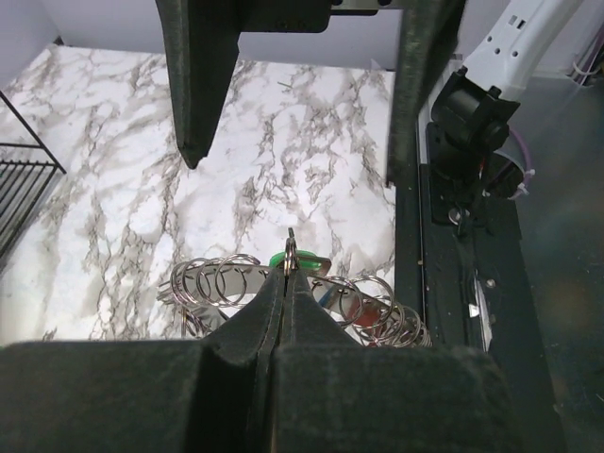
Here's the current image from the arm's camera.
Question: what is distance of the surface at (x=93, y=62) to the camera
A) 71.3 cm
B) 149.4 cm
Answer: A

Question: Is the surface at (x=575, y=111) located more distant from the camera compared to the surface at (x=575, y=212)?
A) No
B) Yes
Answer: B

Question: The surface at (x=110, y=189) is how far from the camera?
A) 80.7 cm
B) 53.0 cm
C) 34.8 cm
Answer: B

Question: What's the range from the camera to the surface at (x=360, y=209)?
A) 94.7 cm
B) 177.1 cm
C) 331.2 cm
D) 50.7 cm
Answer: D

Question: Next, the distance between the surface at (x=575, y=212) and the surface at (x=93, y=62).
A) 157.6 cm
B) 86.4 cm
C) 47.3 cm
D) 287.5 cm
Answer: B

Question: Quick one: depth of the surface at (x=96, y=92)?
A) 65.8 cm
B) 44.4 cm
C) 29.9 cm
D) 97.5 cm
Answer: A

